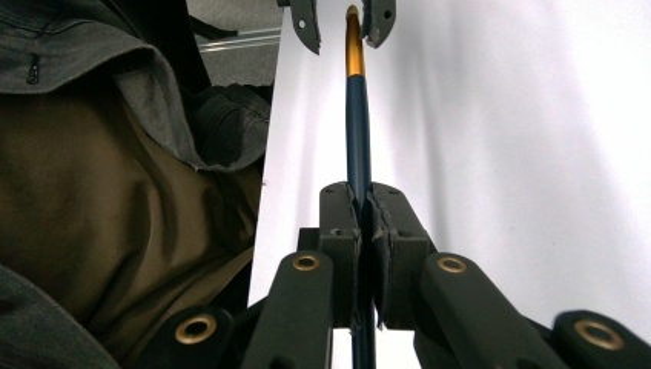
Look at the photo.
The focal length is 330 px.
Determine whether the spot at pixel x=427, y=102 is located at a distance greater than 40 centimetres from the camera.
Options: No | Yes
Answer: No
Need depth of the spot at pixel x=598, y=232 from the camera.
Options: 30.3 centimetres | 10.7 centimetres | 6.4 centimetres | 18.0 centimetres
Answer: 18.0 centimetres
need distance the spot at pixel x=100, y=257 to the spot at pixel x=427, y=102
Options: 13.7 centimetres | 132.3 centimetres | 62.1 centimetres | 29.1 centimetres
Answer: 29.1 centimetres
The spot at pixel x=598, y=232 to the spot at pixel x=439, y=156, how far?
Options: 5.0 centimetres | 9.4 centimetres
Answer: 9.4 centimetres
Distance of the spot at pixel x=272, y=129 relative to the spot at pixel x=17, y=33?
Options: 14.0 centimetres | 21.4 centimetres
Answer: 21.4 centimetres
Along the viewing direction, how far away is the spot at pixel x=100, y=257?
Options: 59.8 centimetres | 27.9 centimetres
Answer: 27.9 centimetres
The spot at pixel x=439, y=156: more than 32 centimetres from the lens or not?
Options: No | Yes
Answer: No
